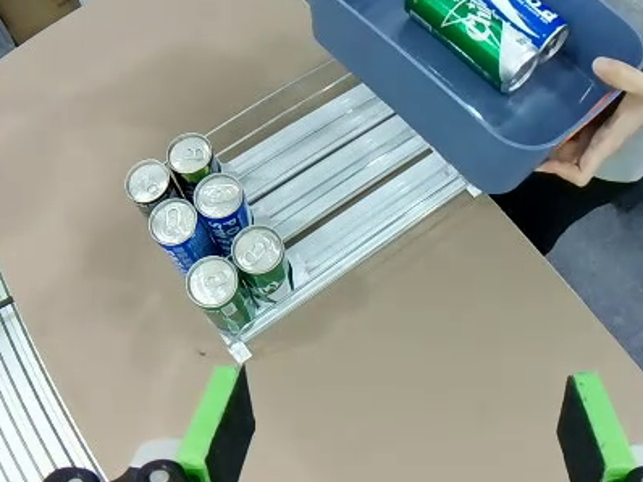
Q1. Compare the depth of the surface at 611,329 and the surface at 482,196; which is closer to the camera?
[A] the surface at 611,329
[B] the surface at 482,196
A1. [B] the surface at 482,196

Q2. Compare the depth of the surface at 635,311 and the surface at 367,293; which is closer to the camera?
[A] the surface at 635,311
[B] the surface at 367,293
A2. [B] the surface at 367,293

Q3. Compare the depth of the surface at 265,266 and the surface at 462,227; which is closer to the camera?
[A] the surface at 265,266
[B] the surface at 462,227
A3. [A] the surface at 265,266

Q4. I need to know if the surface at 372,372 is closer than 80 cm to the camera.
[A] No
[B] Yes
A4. [B] Yes

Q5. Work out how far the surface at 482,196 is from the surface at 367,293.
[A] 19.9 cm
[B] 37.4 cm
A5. [A] 19.9 cm

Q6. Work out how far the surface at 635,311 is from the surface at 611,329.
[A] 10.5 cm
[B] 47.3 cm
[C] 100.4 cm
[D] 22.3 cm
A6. [A] 10.5 cm

